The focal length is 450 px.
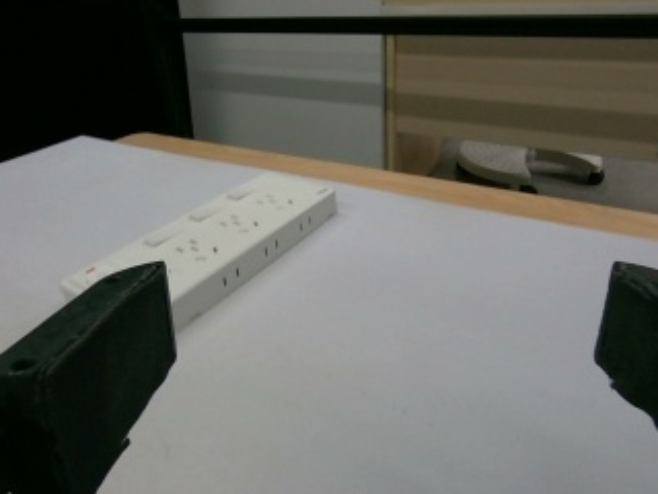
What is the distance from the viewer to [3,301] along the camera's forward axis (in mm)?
332

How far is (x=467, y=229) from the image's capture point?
1.245 feet

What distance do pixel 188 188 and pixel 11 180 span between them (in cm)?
23.4

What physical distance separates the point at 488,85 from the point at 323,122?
599 millimetres

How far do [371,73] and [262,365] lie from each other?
1.41 metres

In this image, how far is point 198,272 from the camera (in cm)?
30.3

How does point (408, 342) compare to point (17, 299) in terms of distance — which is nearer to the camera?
point (408, 342)

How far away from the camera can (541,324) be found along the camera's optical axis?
275 mm

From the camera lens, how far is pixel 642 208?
1.61 metres

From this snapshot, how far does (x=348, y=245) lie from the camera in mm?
369

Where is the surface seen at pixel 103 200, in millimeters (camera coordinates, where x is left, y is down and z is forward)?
(237, -49, 476)

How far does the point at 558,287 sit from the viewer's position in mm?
306

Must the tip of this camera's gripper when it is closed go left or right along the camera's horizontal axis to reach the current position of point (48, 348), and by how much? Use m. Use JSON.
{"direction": "left", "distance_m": 0.052}

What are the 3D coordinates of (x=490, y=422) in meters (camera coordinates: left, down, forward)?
(-0.080, 0.087, 0.218)

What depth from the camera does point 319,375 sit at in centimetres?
25.2

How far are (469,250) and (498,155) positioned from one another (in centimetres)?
166.4

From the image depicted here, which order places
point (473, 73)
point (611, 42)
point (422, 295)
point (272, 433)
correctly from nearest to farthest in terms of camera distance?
point (272, 433) → point (422, 295) → point (611, 42) → point (473, 73)

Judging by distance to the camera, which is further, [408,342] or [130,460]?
[408,342]

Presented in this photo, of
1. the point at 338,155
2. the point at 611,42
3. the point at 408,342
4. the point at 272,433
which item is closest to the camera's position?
the point at 272,433

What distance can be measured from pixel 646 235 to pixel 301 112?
1459mm

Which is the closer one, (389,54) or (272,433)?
(272,433)

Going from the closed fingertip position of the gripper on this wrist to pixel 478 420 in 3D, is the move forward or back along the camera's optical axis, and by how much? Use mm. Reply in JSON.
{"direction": "forward", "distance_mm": 108}

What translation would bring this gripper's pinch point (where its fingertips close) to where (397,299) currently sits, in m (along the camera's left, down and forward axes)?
(-0.035, 0.027, 0.194)

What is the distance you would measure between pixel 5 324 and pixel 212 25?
1.28 metres

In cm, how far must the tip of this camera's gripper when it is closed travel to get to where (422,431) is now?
13.7

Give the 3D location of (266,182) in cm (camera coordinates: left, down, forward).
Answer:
(5.9, -6.2, 42.6)

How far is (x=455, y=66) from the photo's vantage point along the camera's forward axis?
1365mm
